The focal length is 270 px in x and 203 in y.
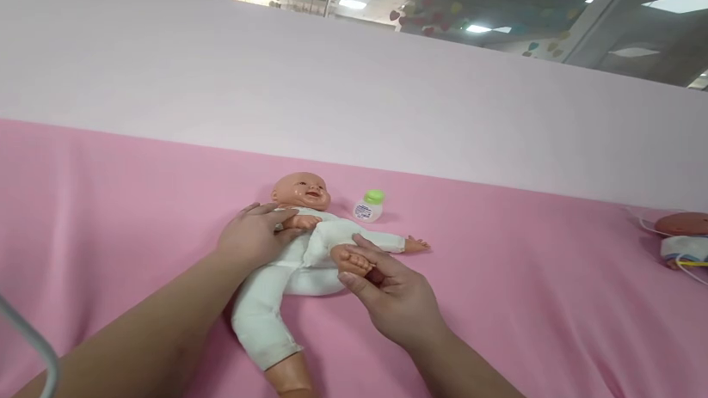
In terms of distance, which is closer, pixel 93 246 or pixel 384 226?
pixel 93 246

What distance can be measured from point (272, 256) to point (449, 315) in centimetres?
27.9

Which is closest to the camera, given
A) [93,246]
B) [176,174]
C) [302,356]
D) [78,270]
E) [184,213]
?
[302,356]

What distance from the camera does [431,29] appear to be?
193.7 centimetres

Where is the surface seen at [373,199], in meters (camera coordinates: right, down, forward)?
(0.037, 0.002, 0.585)

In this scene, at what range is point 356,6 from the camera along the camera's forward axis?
4.368m

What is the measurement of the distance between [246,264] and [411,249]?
1.059ft

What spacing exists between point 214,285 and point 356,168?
0.703 meters

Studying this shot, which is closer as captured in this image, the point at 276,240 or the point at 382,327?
the point at 382,327

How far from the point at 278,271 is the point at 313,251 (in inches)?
2.34

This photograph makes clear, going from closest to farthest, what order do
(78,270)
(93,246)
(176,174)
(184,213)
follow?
1. (78,270)
2. (93,246)
3. (184,213)
4. (176,174)

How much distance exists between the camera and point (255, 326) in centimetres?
29.2

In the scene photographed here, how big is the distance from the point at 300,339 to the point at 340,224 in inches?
7.67

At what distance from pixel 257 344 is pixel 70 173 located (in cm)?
63.6

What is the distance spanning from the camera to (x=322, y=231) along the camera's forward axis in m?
0.381

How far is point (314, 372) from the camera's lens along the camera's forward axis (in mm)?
303

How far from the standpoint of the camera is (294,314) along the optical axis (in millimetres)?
365

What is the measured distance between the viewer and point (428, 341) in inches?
11.34

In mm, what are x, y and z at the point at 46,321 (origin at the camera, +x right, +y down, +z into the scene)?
(-344, 185, 258)

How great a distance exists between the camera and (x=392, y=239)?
0.523 m

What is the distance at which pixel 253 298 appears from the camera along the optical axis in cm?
31.1

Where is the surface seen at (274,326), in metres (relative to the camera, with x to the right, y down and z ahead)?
(-0.088, 0.188, 0.296)

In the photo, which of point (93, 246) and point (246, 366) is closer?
point (246, 366)
